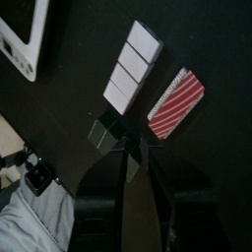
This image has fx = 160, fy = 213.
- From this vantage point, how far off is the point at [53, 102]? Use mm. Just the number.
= 334
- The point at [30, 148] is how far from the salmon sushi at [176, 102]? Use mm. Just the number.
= 387
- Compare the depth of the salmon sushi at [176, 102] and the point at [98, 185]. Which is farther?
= salmon sushi at [176, 102]
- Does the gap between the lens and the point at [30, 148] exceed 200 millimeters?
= Yep.
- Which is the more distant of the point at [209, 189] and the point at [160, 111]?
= point at [160, 111]
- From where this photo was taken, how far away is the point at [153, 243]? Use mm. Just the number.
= 311
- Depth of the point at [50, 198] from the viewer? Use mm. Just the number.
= 428
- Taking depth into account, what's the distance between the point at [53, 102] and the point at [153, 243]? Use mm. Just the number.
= 306
